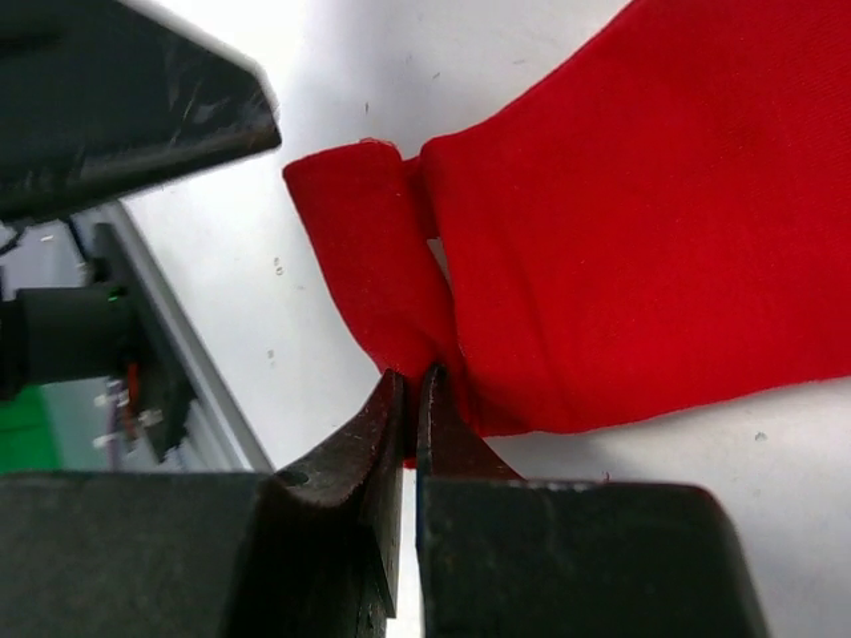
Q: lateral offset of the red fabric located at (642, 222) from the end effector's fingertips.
right 4.8 cm

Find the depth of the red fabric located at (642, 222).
around 10.8 cm

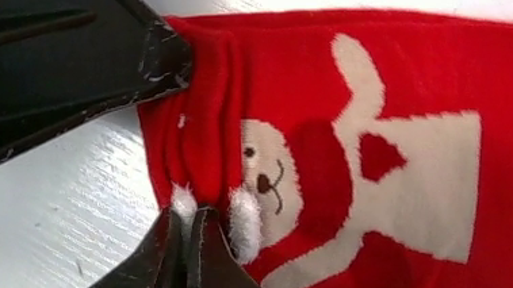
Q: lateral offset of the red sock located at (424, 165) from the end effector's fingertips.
right 5.9 cm

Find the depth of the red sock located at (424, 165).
around 13.3 cm

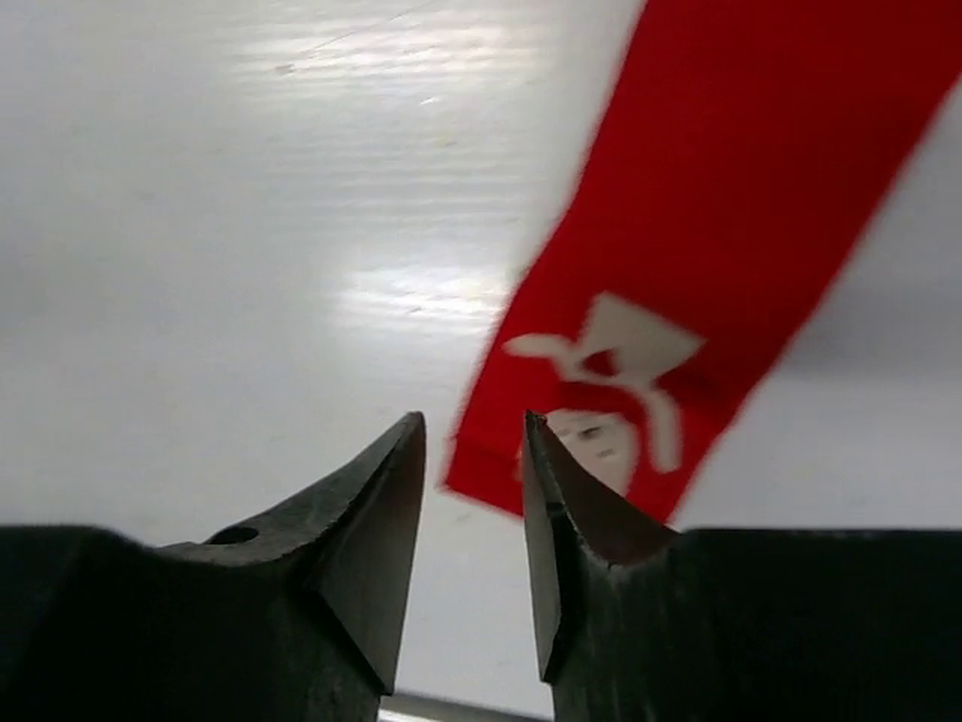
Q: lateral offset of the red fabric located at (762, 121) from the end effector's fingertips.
right 8.0 cm

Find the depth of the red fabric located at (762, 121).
around 16.4 cm

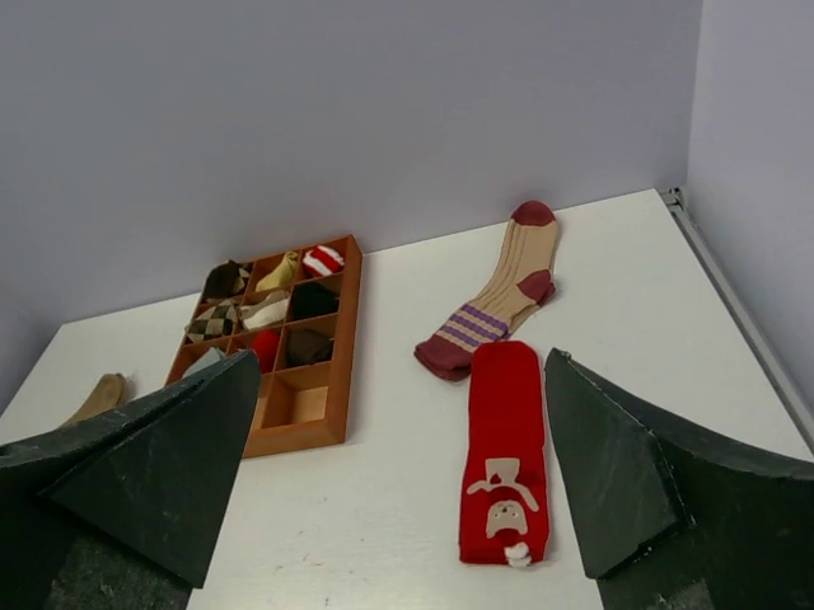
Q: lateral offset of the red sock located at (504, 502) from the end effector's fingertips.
right 8.9 cm

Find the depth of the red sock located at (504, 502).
around 48.7 cm

